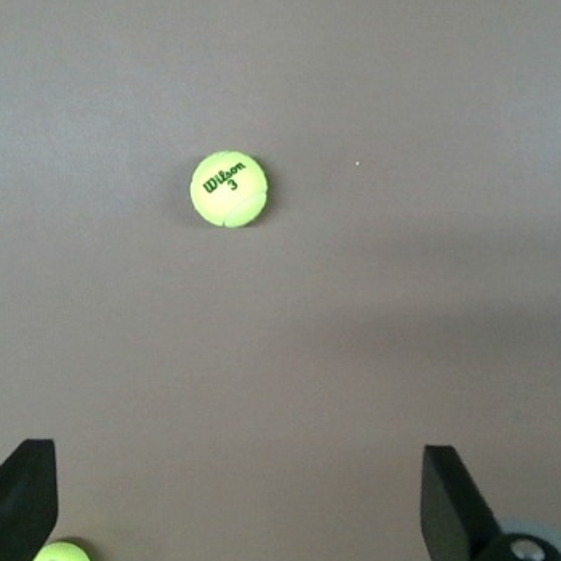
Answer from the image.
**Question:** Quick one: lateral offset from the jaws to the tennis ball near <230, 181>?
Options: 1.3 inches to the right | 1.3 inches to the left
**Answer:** 1.3 inches to the left

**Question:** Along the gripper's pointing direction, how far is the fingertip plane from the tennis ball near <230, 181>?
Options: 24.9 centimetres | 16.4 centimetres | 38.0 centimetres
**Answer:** 38.0 centimetres

